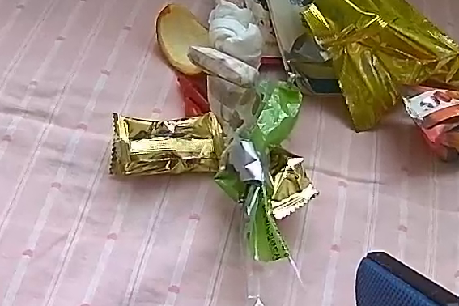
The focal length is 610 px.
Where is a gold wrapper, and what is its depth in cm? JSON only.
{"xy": [168, 143], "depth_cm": 36.4}
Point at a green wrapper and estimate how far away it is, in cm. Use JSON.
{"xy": [257, 166], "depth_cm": 33.6}
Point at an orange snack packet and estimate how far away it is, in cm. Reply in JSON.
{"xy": [448, 121], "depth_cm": 37.5}
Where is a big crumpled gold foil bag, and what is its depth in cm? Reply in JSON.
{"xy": [383, 44], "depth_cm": 40.1}
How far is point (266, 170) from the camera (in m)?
0.345
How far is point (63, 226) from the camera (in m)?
0.352
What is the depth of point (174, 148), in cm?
36.4
